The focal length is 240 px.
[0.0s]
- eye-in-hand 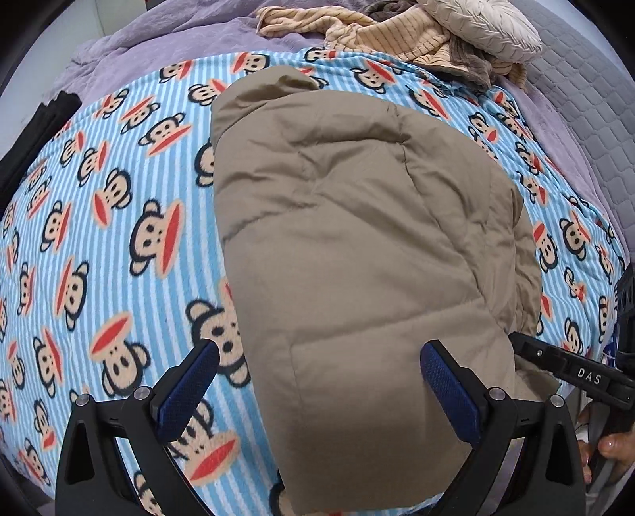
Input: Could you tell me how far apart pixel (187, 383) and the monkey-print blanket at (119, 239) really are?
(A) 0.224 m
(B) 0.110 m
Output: (A) 0.224 m
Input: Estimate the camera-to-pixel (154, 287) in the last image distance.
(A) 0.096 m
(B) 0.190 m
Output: (B) 0.190 m
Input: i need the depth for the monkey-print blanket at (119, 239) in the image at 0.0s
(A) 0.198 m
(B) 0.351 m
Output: (A) 0.198 m
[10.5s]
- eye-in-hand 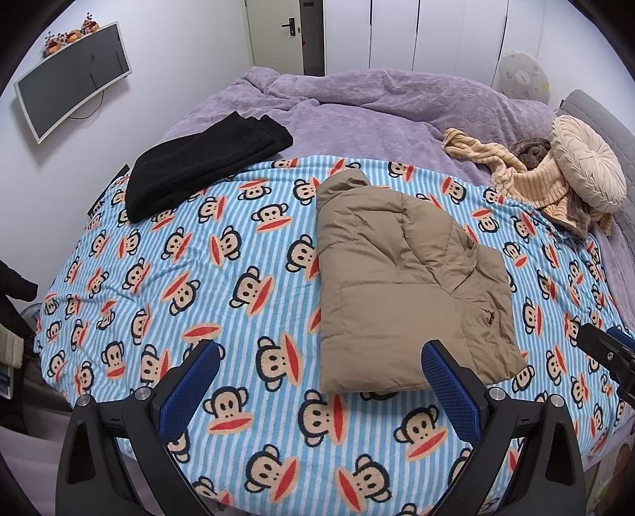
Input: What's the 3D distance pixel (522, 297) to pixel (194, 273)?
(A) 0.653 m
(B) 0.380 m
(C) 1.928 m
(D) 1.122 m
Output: (A) 0.653 m
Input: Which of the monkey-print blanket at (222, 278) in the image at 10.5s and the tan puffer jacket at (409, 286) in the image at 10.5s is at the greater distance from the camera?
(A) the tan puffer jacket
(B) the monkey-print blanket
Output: (B) the monkey-print blanket
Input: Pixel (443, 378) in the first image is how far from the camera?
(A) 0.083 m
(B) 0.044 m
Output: (A) 0.083 m
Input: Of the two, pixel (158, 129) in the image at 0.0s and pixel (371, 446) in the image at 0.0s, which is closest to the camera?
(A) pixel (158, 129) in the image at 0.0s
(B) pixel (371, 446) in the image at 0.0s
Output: (B) pixel (371, 446) in the image at 0.0s
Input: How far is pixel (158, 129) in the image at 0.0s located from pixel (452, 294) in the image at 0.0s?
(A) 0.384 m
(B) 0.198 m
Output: (A) 0.384 m
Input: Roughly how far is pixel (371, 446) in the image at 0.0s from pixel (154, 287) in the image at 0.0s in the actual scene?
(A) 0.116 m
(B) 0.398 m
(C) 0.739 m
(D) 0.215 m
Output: (D) 0.215 m
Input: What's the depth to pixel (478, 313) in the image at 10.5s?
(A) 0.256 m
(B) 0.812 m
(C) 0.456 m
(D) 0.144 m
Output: (A) 0.256 m
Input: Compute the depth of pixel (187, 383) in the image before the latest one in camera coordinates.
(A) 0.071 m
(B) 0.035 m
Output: (A) 0.071 m
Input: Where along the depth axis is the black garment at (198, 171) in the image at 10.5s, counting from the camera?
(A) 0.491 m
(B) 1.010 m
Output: (A) 0.491 m
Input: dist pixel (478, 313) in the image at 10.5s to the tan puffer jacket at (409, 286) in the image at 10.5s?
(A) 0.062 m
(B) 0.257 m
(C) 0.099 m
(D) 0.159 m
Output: (C) 0.099 m
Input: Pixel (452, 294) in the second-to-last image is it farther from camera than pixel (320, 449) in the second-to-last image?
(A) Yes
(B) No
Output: (A) Yes
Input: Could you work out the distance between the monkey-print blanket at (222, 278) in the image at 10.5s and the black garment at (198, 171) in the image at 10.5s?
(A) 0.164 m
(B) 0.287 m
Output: (B) 0.287 m
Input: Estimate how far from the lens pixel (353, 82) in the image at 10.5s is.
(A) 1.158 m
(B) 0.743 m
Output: (B) 0.743 m
